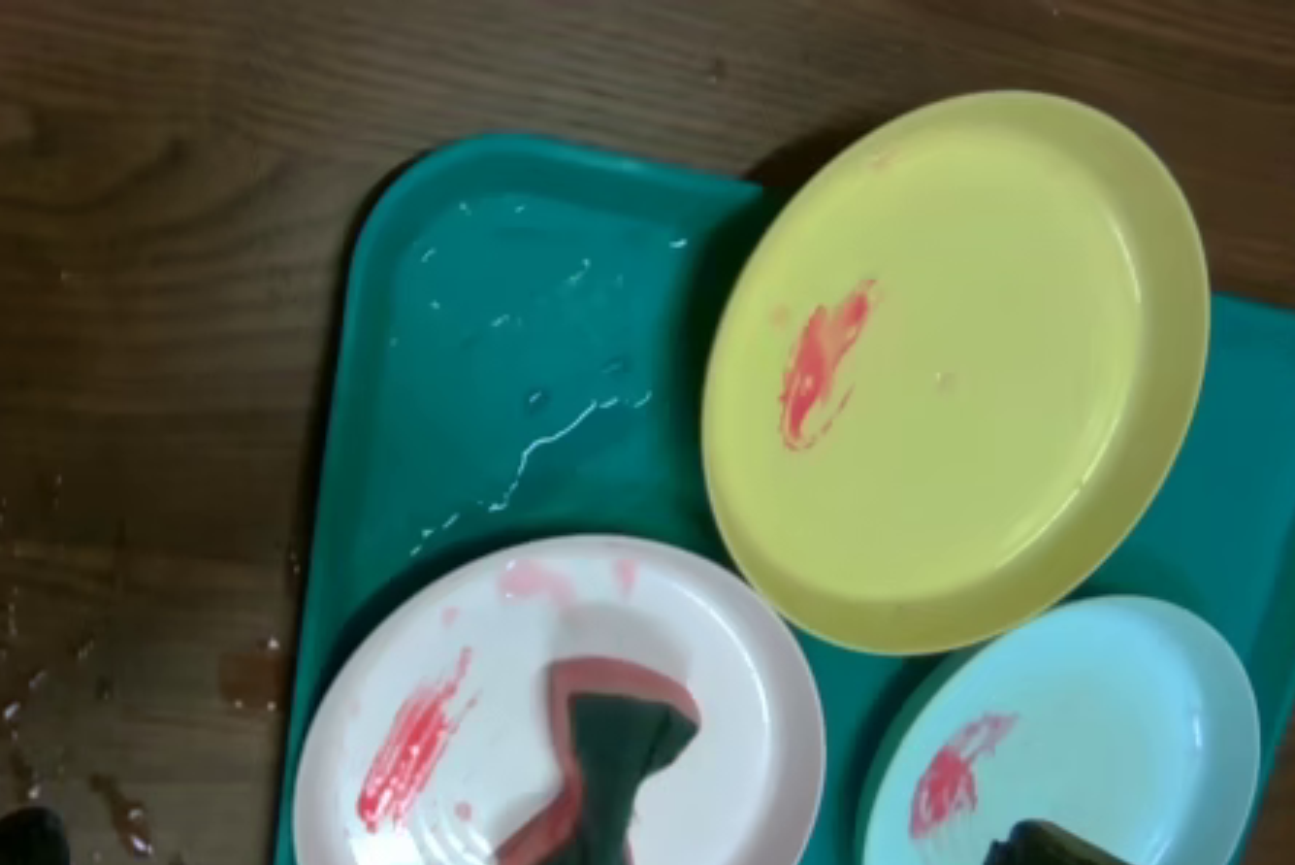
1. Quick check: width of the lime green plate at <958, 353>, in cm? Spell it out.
eighteen centimetres
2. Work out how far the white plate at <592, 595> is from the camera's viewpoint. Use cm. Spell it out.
thirty-two centimetres
